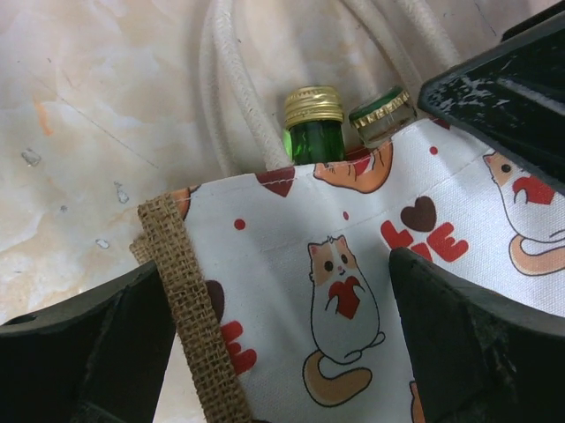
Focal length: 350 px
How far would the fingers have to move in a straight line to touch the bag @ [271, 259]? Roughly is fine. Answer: 25 mm
